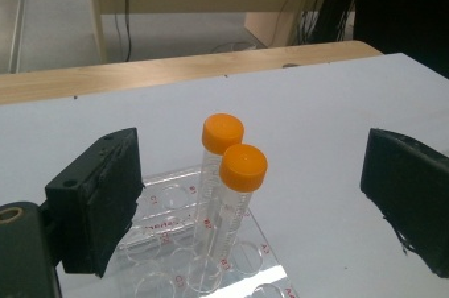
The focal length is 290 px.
In this image, the depth of the orange cap near column 243, row 165 is roughly 5 in.
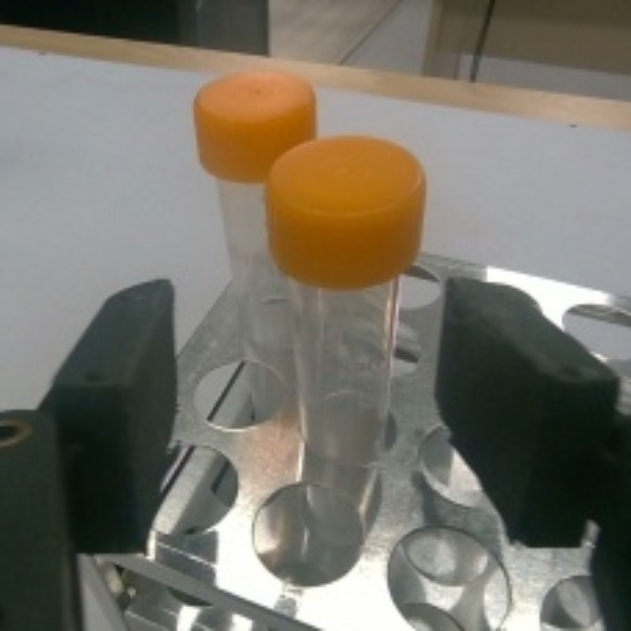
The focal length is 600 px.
In this image, the depth of the orange cap near column 255, row 103 is roughly 4 in.
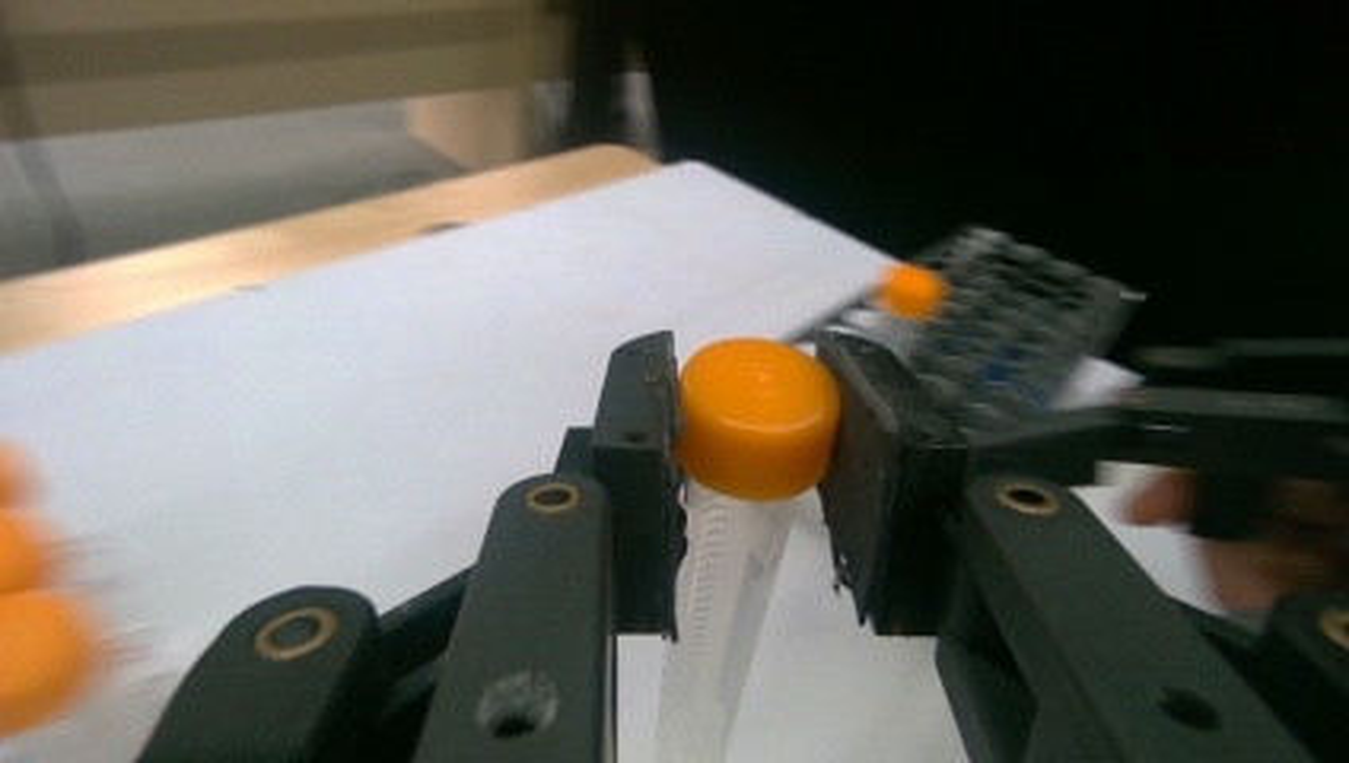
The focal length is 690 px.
In this image, the depth of the orange cap near column 755, row 389 is roughly 4 in.
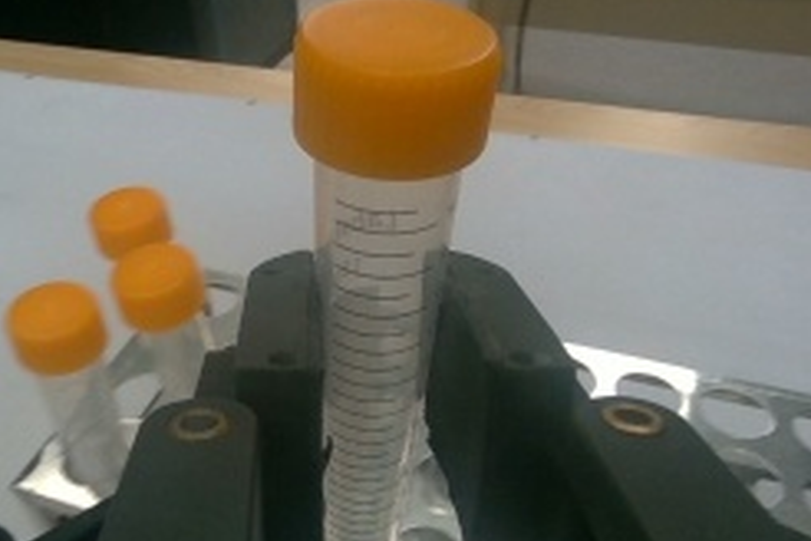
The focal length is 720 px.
In this image, the depth of the orange cap near column 57, row 338 is roughly 6 in.
